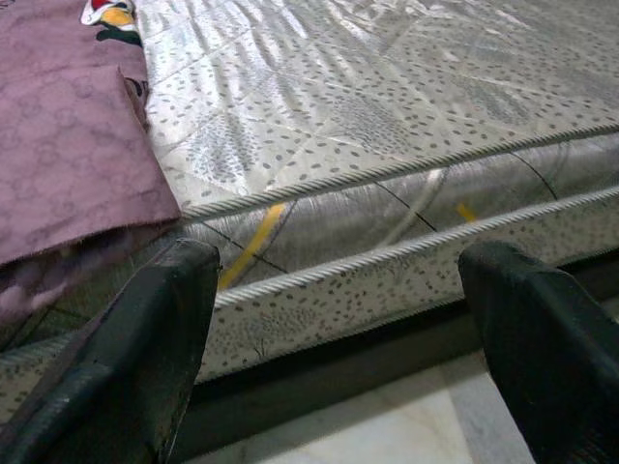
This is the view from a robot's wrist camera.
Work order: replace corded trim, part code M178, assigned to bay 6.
Input: Report the point-to-point distance between the mattress edge piping near 388,173 and the spot at pixel 219,105. Measure in mm. A rough figure will do. Number only.
Output: 189
Input: does the spot at pixel 335,94 sit closer to the lens than the mattress edge piping near 388,173 does
(Y/N)
Output: N.
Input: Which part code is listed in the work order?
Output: The part code listed is M178.
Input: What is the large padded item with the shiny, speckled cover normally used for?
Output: Sleeping or lying on
Input: Taking 590 millimeters as the threshold, is the spot at pixel 361,174 beyond it from the camera? (Y/N)
Output: N.
Input: Estimate the camera's range to the spot at pixel 477,223. Measure in mm. A rough figure will do. Number only.
Output: 381
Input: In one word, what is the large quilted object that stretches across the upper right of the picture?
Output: Mattress
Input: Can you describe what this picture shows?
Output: Two dark gripper fingers reach toward the side of a silvery, speckled mattress with a purple cloth on its left, above a pale floor.
